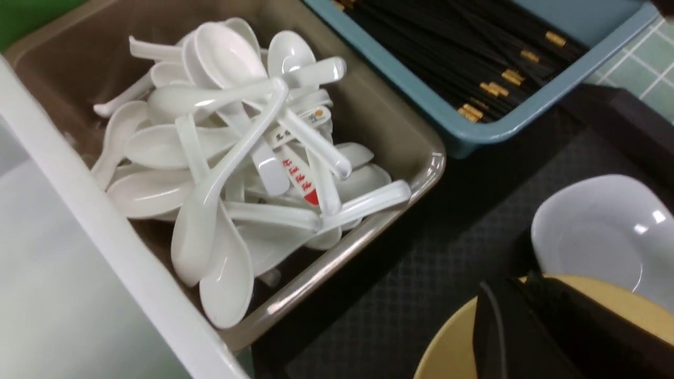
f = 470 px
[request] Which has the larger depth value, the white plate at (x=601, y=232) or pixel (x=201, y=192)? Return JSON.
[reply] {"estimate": "white plate at (x=601, y=232)"}
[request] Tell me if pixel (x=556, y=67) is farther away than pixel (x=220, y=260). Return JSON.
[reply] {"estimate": true}
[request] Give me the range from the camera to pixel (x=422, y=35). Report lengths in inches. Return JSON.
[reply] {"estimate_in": 19.1}
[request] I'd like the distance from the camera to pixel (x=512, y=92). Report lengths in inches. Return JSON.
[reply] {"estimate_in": 17.8}
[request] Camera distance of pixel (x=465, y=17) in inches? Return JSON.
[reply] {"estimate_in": 19.2}
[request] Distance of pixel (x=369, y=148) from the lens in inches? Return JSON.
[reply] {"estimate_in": 16.2}
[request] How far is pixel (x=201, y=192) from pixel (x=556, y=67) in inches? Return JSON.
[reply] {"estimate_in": 13.7}
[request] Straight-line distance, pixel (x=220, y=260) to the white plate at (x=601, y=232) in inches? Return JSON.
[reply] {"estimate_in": 12.7}
